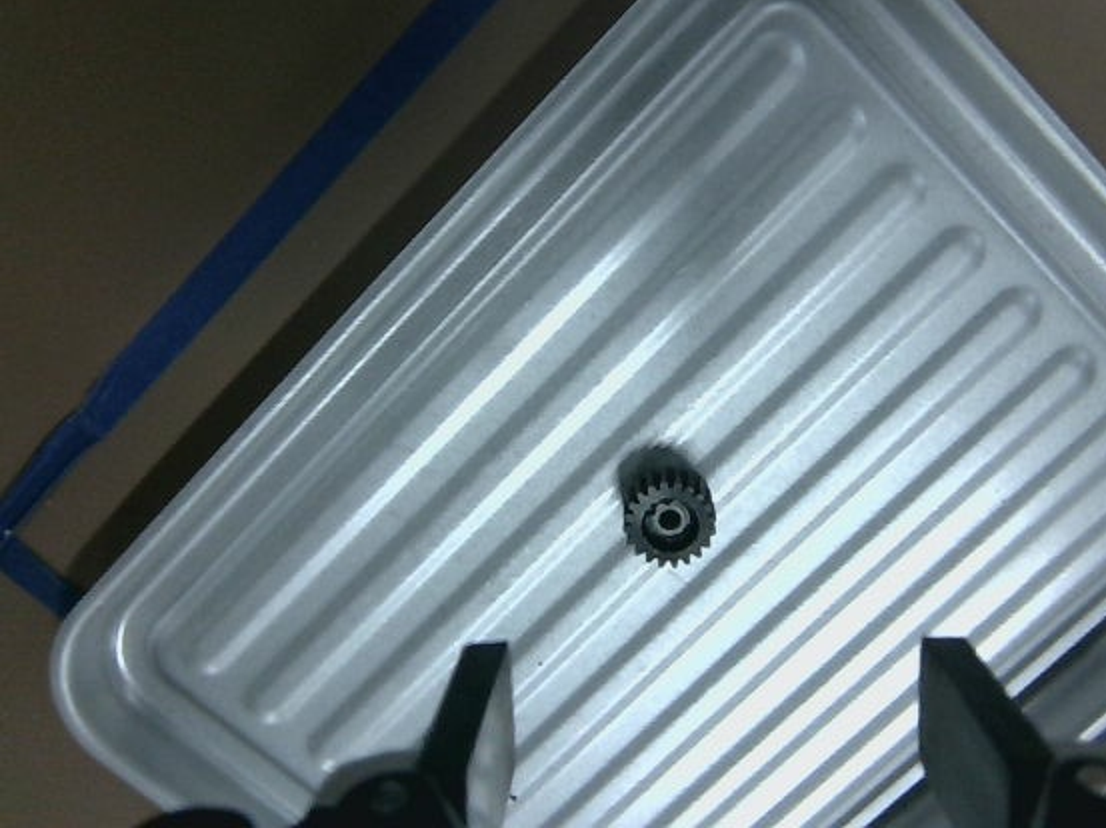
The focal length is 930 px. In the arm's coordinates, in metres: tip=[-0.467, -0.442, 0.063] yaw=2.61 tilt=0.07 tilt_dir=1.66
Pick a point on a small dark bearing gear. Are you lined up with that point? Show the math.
Small dark bearing gear: pixel (665, 521)
Where the gripper would land: (684, 551)
Gap right in the picture ≈ -0.004 m
Gap up in the picture ≈ 0.006 m
Picture right, in the arm's axes = (cos(yaw), sin(yaw)) = (cos(2.61), sin(2.61)) = (-0.862, 0.507)
Picture up, in the arm's axes = (-sin(yaw), cos(yaw)) = (-0.507, -0.862)
Move = gap right × picture right + gap up × picture up = -0.004 × (-0.862, 0.507) + 0.006 × (-0.507, -0.862) = (0.000, -0.007) m
New position = tip + move = (-0.467, -0.442) + (0.000, -0.007) = (-0.467, -0.449) m
Distance to move = √(0.000² + (-0.007)²) = 0.007 m
Lined up (within 0.02 m)? 0.007 < 0.02, so yes
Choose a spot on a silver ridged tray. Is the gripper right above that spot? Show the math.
Silver ridged tray: pixel (939, 171)
Where the gripper would land: (684, 551)
Gap right in the picture ≈ 0.060 m
Gap up in the picture ≈ 0.087 m
Picture right, in the arm's axes = (cos(yaw), sin(yaw)) = (cos(2.61), sin(2.61)) = (-0.862, 0.507)
Picture up, in the arm's axes = (-sin(yaw), cos(yaw)) = (-0.507, -0.862)
Move = gap right × picture right + gap up × picture up = 0.060 × (-0.862, 0.507) + 0.087 × (-0.507, -0.862) = (-0.096, -0.045) m
New position = tip + move = (-0.467, -0.442) + (-0.096, -0.045) = (-0.563, -0.487) m
Distance to move = √((-0.096)² + (-0.045)²) = 0.106 m
Lined up (within 0.02 m)? 0.106 ≥ 0.02, so no
